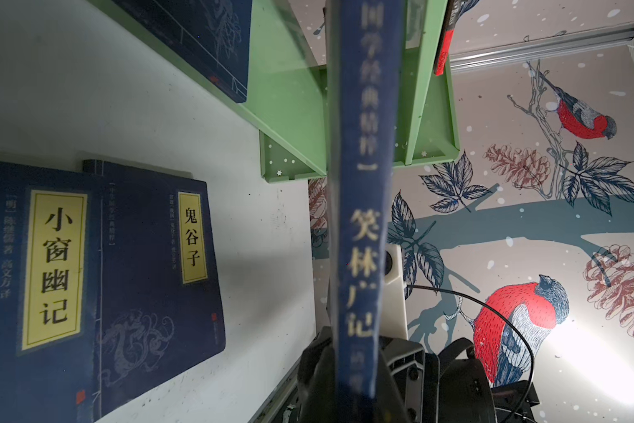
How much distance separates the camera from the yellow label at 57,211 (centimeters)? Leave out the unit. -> 19.1
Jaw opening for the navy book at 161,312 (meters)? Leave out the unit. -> 0.115
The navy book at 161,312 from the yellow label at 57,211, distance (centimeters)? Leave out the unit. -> 11.9
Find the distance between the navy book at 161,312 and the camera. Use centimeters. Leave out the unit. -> 26.4
